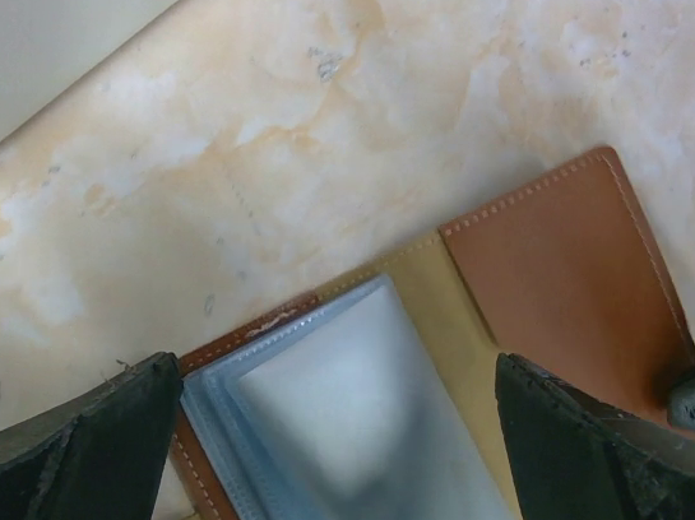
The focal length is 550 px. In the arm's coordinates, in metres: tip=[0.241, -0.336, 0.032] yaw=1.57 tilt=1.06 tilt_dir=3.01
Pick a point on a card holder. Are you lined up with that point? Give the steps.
Card holder: pixel (533, 281)
Going straight down, the gripper lands at: (333, 368)
Offset right in the picture ≈ 0.062 m
Offset up in the picture ≈ 0.027 m
Picture right, in the arm's axes = (cos(yaw), sin(yaw)) = (cos(1.57), sin(1.57)) = (0.001, 1.000)
Picture up, in the arm's axes = (-sin(yaw), cos(yaw)) = (-1.000, 0.001)
Move = offset right × picture right + offset up × picture up = 0.062 × (0.001, 1.000) + 0.027 × (-1.000, 0.001) = (-0.027, 0.062) m
New position = tip + move = (0.241, -0.336) + (-0.027, 0.062) = (0.214, -0.274) m
Distance to move = √((-0.027)² + 0.062²) = 0.068 m
Lined up (within 0.02 m)? 0.068 ≥ 0.02, so no
